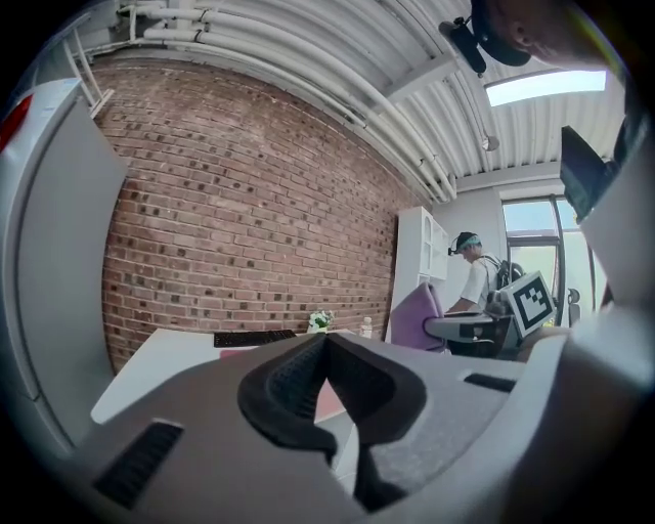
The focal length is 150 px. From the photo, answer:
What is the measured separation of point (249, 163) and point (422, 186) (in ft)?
8.222

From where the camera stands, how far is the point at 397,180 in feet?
5.636

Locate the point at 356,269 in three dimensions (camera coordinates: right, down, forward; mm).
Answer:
(257, 83, 1276)

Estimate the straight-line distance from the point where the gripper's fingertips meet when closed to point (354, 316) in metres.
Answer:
1.264

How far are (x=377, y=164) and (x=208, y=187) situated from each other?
5.172 feet

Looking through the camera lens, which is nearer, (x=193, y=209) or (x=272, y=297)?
(x=193, y=209)

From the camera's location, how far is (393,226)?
1.604 metres

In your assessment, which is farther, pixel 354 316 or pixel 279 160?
pixel 354 316

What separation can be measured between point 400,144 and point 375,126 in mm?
330

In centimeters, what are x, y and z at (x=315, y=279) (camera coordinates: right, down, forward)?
(-7.0, 13.8, 105.0)

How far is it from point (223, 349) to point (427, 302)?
0.790 m

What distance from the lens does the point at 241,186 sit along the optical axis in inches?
29.96

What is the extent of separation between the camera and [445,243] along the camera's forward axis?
6.282 ft

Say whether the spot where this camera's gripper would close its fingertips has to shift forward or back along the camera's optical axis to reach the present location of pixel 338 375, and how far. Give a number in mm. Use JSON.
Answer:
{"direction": "back", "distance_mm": 20}

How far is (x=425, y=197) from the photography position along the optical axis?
226.9cm

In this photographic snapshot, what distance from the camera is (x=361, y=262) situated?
131.1 centimetres

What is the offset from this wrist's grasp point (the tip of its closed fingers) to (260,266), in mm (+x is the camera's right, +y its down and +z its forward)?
(-380, -15, 731)

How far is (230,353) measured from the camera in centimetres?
55.3

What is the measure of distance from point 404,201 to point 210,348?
228.5 centimetres

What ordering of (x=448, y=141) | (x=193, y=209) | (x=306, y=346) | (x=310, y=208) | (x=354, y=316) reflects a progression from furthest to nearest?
(x=448, y=141) > (x=354, y=316) > (x=310, y=208) > (x=193, y=209) > (x=306, y=346)

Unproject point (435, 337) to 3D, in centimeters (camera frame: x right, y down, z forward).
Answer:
(16.9, 12.0, 19.5)

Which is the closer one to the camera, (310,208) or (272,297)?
(272,297)

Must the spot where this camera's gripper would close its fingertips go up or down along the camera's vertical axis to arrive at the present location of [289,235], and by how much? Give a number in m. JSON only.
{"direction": "up", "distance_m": 0.202}

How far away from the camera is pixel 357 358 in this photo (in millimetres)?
74

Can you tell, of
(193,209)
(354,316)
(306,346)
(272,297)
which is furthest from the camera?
(354,316)

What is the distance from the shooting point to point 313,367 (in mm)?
87

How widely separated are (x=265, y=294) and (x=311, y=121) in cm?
136.3
